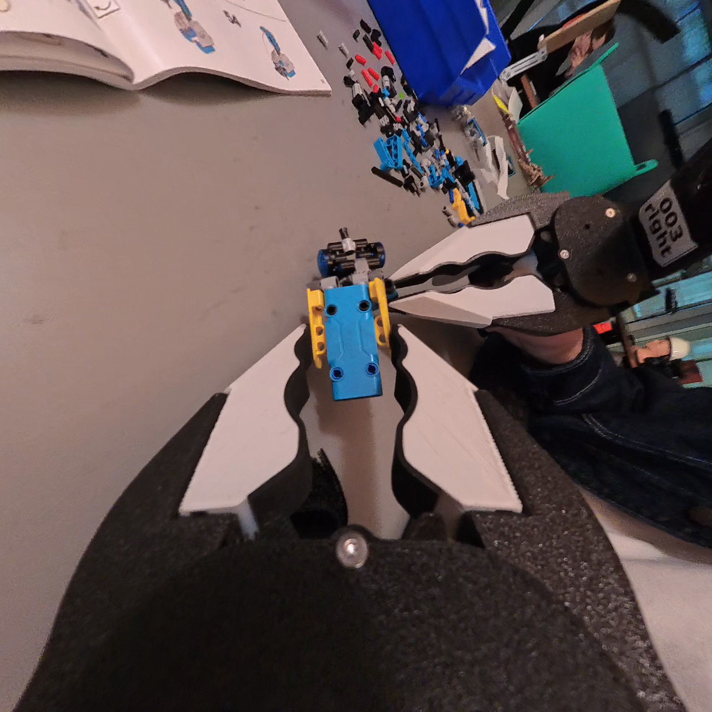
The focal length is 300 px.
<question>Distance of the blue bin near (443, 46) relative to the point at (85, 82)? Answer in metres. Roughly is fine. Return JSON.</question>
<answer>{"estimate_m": 0.42}</answer>
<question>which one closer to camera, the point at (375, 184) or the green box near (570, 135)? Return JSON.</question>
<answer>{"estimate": "point at (375, 184)"}</answer>
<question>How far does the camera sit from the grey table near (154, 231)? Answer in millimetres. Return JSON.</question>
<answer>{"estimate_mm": 132}</answer>
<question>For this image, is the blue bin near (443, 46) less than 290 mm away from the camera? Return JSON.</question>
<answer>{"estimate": false}</answer>
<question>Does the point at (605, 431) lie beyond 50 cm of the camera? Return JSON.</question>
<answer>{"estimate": false}</answer>
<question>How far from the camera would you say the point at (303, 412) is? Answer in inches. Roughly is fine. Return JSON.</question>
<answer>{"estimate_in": 6}</answer>
